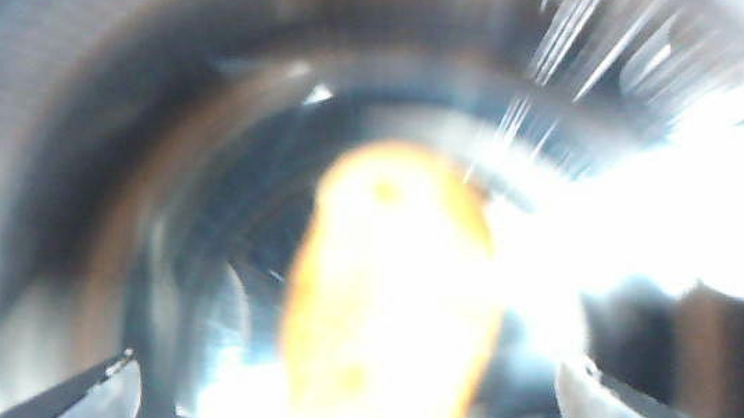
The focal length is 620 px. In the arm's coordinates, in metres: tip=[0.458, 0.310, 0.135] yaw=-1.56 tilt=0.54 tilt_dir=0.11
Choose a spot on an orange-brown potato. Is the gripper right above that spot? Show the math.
Orange-brown potato: at (383, 335)
Where the gripper would land: (363, 366)
Offset right in the picture ~ 0.005 m
Offset up in the picture ~ 0.008 m
Picture right, in the arm's axes = (cos(yaw), sin(yaw)) = (cos(-1.56), sin(-1.56)) = (0.011, -1.000)
Picture up, in the arm's axes = (-sin(yaw), cos(yaw)) = (1.000, 0.011)
Move = offset right * picture right + offset up * picture up = 0.005 * (0.011, -1.000) + 0.008 * (1.000, 0.011) = (0.008, -0.005) m
New position = tip + move = (0.458, 0.310) + (0.008, -0.005) = (0.466, 0.305) m
Length of the move = sqrt(0.008**2 + (-0.005)**2) = 0.009 m
Lined up (within 0.02 m)? 0.009 < 0.02, so yes
